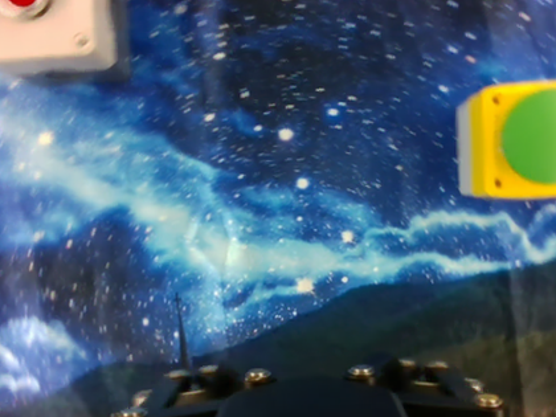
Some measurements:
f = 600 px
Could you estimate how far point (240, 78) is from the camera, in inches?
18
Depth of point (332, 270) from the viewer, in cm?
45
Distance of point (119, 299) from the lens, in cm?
46
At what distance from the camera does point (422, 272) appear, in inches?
18
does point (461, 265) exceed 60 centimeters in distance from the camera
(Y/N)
N.
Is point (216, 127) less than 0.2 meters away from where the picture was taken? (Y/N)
N.
